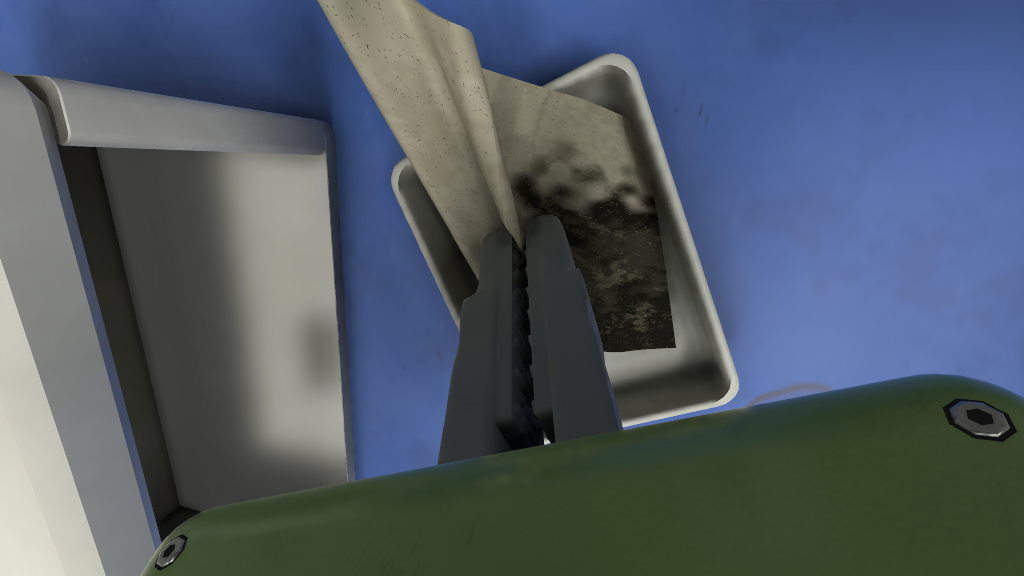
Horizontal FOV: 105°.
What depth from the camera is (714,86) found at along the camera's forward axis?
0.387ft

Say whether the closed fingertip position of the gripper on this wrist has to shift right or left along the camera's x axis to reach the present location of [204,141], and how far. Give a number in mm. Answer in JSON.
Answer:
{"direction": "left", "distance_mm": 83}

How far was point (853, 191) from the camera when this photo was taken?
0.12 metres

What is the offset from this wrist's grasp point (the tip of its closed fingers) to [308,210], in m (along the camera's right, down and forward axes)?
(-0.084, -0.007, 0.008)

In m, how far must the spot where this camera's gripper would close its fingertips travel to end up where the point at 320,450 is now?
0.15

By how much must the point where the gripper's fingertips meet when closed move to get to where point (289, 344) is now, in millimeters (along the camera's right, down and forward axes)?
(-103, 48, 29)

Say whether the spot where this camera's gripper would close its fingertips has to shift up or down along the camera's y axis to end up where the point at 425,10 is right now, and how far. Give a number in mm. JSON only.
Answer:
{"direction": "up", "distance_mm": 37}

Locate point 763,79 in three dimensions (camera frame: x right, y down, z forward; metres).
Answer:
(0.073, -0.060, 0.115)

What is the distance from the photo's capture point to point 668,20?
0.12 m

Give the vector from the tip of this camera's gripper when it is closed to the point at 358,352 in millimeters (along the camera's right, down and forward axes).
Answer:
(-73, 52, 30)

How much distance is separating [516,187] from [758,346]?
9.9cm

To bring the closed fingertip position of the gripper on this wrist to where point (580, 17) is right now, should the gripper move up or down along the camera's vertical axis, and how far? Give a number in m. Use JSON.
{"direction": "up", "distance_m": 0.059}

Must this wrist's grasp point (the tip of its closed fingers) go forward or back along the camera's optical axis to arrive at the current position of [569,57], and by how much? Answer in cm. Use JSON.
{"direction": "back", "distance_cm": 2.0}

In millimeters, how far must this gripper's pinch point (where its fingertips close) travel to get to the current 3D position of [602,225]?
31

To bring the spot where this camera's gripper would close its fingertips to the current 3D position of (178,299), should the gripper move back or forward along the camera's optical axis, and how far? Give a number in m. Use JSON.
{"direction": "forward", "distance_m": 0.036}

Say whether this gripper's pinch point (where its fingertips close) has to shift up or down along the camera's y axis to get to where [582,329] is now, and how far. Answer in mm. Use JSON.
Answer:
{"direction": "down", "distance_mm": 31}

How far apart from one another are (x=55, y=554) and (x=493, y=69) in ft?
0.54

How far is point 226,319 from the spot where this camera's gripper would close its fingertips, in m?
0.14

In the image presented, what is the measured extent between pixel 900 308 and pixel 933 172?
0.135ft

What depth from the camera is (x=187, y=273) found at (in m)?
0.17
